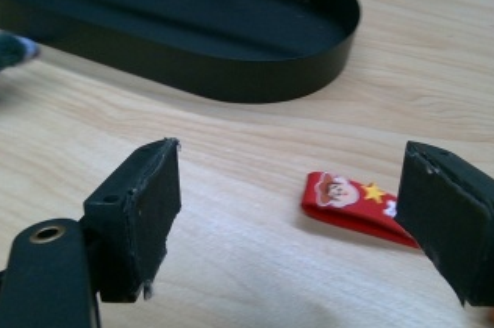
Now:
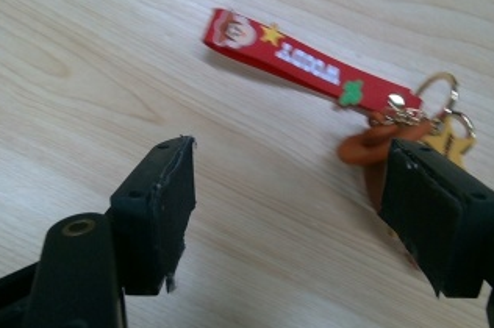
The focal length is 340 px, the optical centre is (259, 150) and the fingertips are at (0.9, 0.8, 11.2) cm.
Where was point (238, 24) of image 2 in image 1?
[339, 184]
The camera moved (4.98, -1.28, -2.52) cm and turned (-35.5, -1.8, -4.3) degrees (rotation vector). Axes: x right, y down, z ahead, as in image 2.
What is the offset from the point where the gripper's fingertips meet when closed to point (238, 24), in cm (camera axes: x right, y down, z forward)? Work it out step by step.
Same point in image 1: (339, 184)
Lens distortion: small
Without the rotation = (339, 184) rotated by (35.5, 1.8, 4.3) degrees = (369, -37)
Disparity in x = 369 − 238 = 131 px
Pixels from centre = 369 − 259 = 110 px
Depth = (focal length × move right − pixels from centre × move ahead) / disparity = (340 × 4.98 − 110 × (-2.52)) / 131 = (1693.2 − (-277.2)) / 131 = 1970.4 / 131 = 15.0 cm
Right of the camera = (x − centre x) × depth / focal length = (238 − 259) × 15.0 / 340 = -0.9 cm
Down from the camera = (y − centre y) × depth / focal length = (24 − 150) × 15.0 / 340 = -5.6 cm
From the fingertips = (right, down, depth) − fingertips = (-0.9, -5.6, 15.0) − (0.9, 0.8, 11.2) = (-1.8, -6.4, 3.8) cm
Would closing now pinch that exact spot? no
